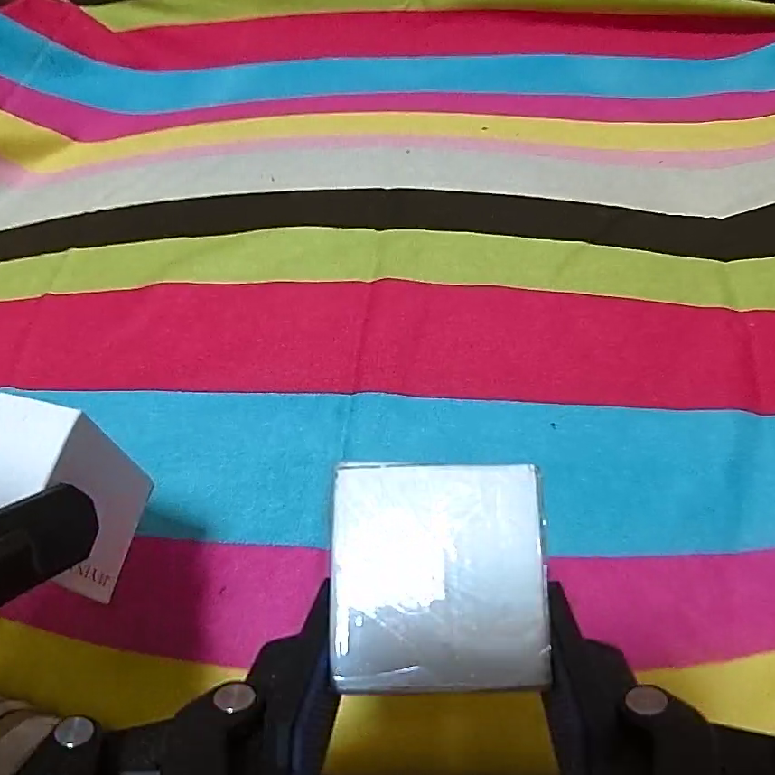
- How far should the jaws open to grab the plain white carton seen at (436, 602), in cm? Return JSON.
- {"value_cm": 3.8}
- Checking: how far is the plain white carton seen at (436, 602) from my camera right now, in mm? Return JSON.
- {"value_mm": 94}
